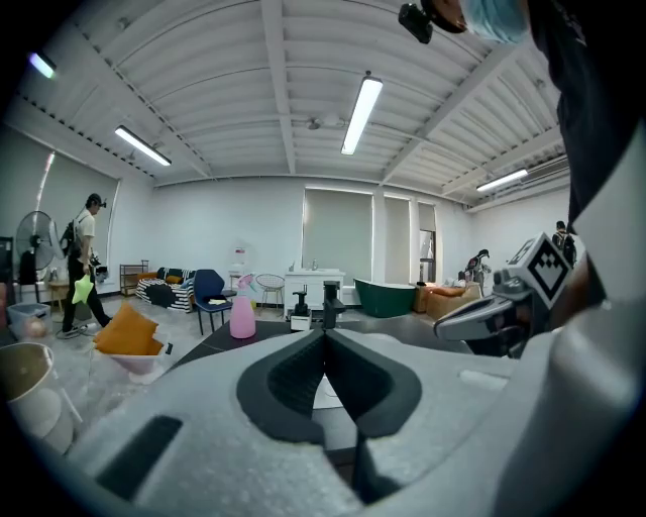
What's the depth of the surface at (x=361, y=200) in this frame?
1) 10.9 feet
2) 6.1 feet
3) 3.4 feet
1
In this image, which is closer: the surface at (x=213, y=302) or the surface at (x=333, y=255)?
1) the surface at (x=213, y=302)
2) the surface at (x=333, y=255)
1
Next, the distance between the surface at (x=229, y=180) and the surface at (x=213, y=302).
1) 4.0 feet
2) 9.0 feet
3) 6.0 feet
2
